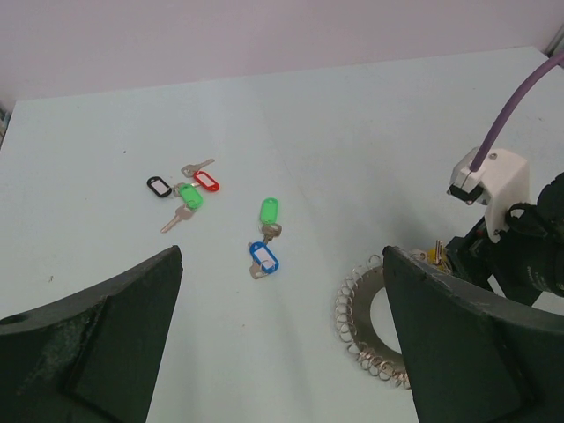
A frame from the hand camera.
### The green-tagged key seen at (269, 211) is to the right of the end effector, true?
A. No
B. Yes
A

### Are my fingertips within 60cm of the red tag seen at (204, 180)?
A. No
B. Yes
B

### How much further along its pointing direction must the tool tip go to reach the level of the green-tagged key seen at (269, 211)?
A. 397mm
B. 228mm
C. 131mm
B

